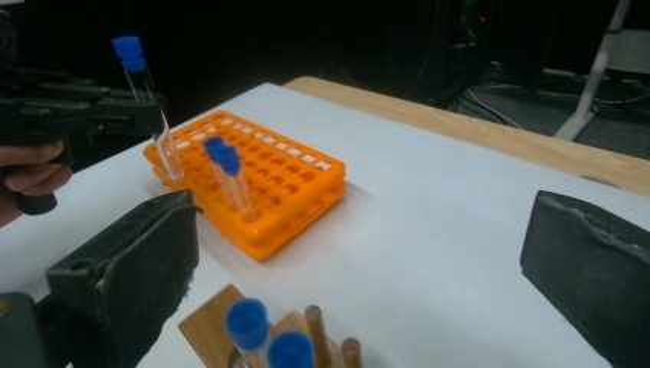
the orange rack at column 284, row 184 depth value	32.0 cm
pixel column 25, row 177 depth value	24.3 cm
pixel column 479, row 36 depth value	180.5 cm
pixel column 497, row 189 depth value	34.4 cm
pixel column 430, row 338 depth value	23.7 cm
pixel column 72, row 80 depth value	25.8 cm
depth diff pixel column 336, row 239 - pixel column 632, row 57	-94.2 cm
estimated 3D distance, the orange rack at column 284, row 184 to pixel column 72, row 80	18.8 cm
